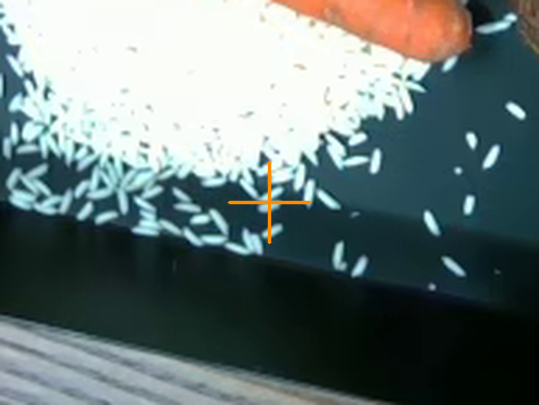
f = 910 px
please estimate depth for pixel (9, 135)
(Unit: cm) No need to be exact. Roughly 25 centimeters
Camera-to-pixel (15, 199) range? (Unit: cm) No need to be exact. Roughly 25 centimeters
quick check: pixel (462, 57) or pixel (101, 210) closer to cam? Pixel (462, 57)
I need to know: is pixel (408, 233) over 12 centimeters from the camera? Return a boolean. True
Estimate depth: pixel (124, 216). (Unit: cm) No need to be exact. Roughly 24 centimeters
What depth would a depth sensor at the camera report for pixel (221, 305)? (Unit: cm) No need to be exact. Roughly 22 centimeters
